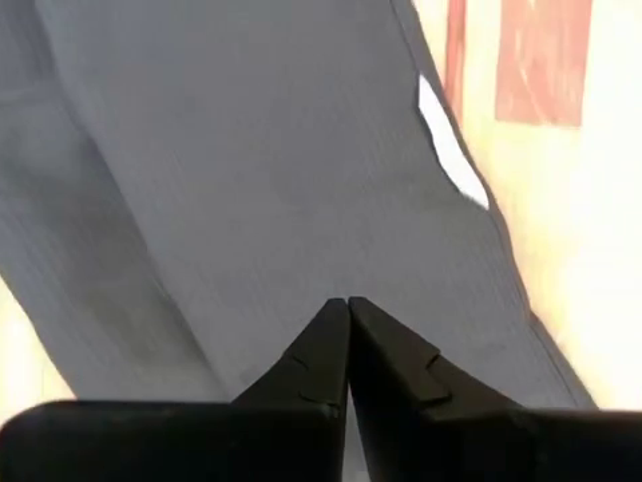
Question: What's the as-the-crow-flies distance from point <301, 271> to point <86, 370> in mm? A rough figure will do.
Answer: 115 mm

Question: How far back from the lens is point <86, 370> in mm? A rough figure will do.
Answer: 202 mm

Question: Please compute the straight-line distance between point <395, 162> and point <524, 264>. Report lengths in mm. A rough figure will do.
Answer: 83 mm

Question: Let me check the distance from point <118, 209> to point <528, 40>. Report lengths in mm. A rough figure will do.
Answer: 216 mm

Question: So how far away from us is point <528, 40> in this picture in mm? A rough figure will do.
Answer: 218 mm

